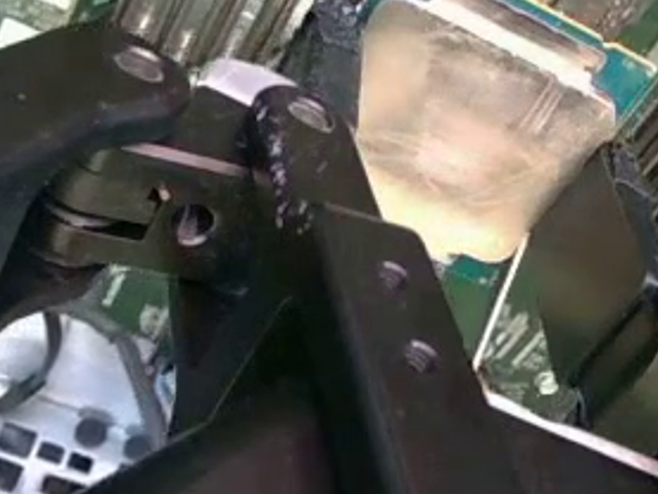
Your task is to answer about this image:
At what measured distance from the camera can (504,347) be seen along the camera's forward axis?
27.3cm

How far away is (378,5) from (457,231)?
0.142 ft

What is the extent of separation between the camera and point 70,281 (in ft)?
0.331

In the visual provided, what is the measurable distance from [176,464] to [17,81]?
0.044m

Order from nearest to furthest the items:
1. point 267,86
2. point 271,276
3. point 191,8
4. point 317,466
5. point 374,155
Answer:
point 317,466, point 271,276, point 267,86, point 374,155, point 191,8

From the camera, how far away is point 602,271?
0.133 meters

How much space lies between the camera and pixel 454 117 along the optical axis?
0.472 ft

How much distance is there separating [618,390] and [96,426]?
0.786 ft

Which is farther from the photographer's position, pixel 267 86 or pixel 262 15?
pixel 262 15

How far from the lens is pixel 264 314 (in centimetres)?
9.5

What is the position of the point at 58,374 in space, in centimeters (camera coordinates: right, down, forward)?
(-8.6, 4.0, 31.2)

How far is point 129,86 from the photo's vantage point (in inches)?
3.98

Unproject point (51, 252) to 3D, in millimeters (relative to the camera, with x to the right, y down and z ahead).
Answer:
(-29, 0, 100)

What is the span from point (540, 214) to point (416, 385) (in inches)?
3.39

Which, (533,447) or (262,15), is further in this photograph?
(262,15)

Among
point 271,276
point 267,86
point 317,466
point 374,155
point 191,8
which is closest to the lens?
point 317,466

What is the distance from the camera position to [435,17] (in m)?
0.134

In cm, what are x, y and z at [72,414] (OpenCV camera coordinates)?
(-8.3, 5.4, 32.1)

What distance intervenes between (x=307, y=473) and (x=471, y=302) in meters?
0.194

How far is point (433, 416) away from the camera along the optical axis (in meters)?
0.074

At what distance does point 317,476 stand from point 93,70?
0.051 m

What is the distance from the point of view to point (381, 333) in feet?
0.259
